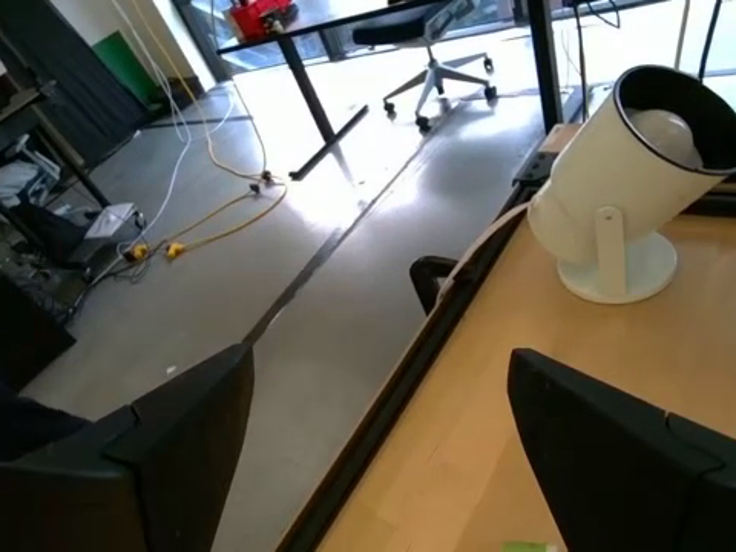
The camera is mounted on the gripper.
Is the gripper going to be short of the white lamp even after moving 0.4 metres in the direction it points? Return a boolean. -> false
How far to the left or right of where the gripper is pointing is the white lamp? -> right 0.213 metres
